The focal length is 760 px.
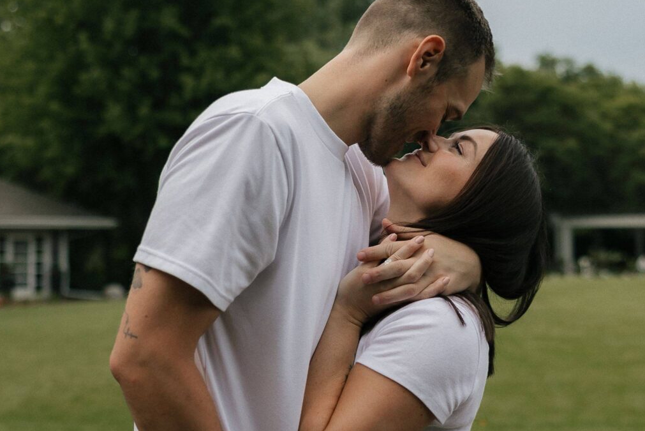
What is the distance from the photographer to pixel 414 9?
235 cm

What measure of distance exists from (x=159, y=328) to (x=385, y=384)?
0.70 meters

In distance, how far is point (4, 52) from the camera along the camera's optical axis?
1310 inches

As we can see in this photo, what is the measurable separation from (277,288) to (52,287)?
3092 cm

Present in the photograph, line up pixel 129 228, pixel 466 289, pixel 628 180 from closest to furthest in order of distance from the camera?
1. pixel 466 289
2. pixel 129 228
3. pixel 628 180

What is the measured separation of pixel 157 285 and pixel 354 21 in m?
46.7

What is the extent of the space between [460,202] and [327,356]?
0.67 meters

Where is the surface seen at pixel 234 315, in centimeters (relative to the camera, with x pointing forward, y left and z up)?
(204, 24, -27)

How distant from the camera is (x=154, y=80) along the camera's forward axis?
29101 mm

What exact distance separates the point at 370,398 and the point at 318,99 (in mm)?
885

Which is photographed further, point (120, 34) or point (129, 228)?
point (129, 228)

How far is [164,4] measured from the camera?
1148 inches

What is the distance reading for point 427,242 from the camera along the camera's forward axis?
8.04 ft

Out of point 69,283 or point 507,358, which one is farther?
point 69,283

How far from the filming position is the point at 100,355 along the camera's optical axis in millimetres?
13690

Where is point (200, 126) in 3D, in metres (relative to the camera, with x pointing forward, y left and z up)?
(1.94, 0.31, 0.23)

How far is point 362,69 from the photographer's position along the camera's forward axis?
92.4 inches

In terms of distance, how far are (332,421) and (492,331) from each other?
67cm

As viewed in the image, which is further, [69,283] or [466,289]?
[69,283]

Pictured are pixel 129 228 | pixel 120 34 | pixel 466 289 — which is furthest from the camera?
pixel 129 228

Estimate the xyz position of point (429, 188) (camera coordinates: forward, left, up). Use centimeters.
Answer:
(255, -36, 9)

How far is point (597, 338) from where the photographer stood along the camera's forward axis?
14.6 metres

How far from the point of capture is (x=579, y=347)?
13.7m
